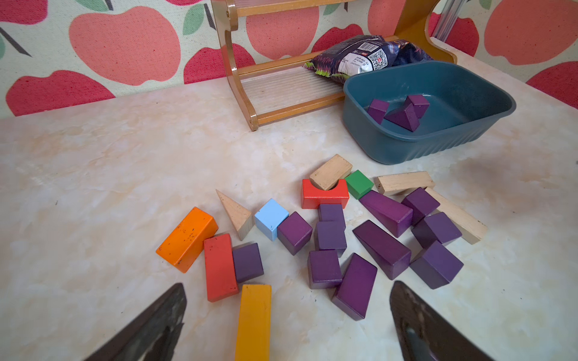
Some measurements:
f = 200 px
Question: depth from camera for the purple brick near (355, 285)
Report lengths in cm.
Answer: approx. 20.3 cm

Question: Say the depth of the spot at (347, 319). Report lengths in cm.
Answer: approx. 20.2 cm

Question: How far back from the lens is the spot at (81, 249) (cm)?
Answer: approx. 24.0 cm

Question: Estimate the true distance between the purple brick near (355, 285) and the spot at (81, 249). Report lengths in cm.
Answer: approx. 31.5 cm

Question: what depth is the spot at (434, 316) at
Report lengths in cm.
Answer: approx. 7.0 cm

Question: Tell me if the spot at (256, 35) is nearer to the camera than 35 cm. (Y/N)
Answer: N

